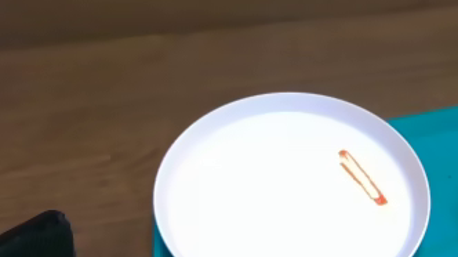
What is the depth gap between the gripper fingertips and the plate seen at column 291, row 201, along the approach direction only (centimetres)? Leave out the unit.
18.0
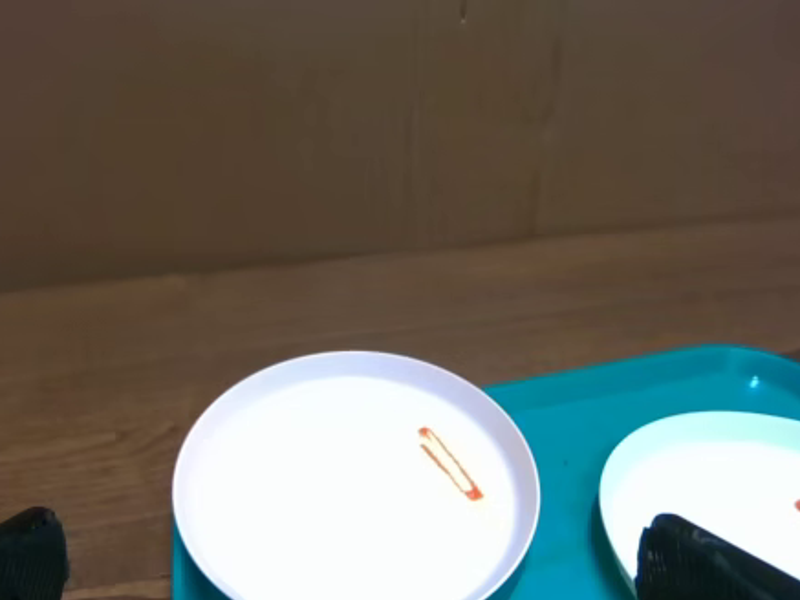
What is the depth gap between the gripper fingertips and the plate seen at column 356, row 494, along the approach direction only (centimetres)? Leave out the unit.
18.0
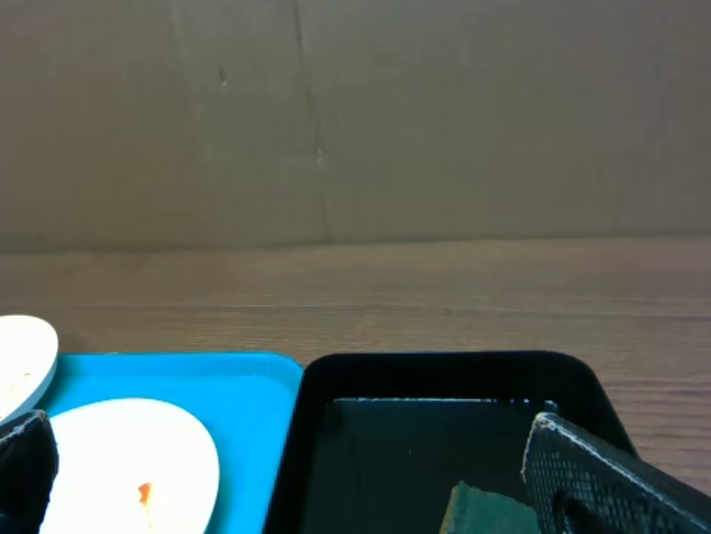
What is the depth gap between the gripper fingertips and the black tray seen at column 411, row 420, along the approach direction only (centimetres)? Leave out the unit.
19.5
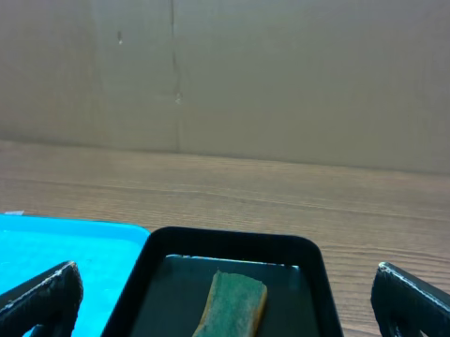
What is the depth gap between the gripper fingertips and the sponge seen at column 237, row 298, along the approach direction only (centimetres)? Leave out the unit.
13.2
